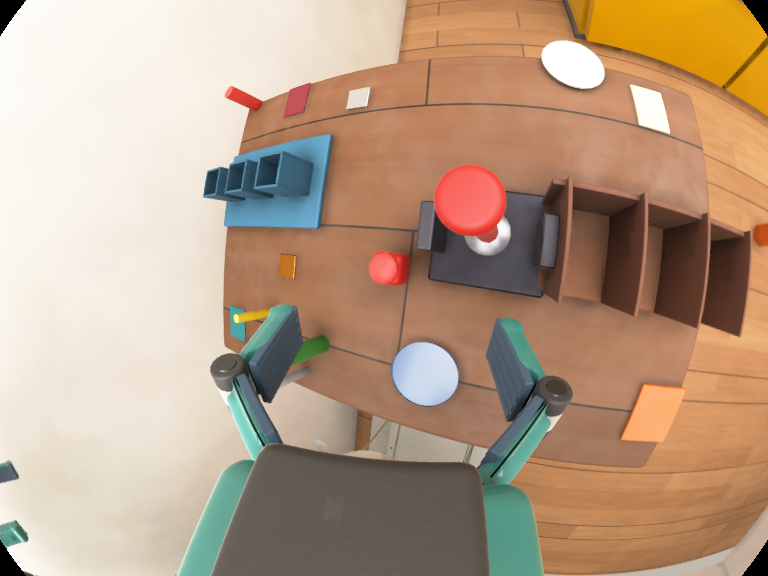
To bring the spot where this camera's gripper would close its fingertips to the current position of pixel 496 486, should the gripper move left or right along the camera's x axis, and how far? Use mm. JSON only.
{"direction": "right", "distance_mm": 19}

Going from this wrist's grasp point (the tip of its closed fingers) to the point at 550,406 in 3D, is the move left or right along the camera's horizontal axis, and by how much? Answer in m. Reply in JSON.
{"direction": "right", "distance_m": 0.052}

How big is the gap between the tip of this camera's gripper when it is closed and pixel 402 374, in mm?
137

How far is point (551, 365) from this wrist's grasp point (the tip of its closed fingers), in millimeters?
160

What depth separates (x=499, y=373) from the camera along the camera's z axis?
0.112 meters

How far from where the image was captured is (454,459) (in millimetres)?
836

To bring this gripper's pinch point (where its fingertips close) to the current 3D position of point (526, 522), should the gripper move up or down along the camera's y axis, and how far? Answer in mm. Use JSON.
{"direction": "down", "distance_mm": 24}

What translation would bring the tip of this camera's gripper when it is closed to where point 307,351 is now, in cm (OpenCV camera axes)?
(-8.1, 4.1, 12.8)

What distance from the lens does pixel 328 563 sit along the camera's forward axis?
0.019m

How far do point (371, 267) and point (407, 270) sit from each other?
0.031m

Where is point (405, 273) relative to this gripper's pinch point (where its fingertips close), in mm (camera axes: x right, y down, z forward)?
(12, -33, 87)

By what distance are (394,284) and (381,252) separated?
2.8 cm

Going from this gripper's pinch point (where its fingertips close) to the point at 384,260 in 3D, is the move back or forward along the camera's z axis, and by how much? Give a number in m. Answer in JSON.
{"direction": "forward", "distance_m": 0.073}

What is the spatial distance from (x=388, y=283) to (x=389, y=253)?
0.077 ft

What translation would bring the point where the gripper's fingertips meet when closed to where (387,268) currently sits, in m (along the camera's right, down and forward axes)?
(-0.003, -0.036, 0.072)

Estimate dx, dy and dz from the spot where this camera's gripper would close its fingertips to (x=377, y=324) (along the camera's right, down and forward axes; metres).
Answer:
(-0.012, 0.014, 0.134)

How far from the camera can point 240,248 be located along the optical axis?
354mm

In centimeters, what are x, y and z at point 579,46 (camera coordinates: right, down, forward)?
(19.5, -24.0, 14.9)

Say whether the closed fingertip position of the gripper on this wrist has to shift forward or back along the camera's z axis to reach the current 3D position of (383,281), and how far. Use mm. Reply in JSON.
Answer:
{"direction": "forward", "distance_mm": 76}

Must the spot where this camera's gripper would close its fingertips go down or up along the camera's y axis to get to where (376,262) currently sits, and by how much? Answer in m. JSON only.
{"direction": "up", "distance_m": 0.041}
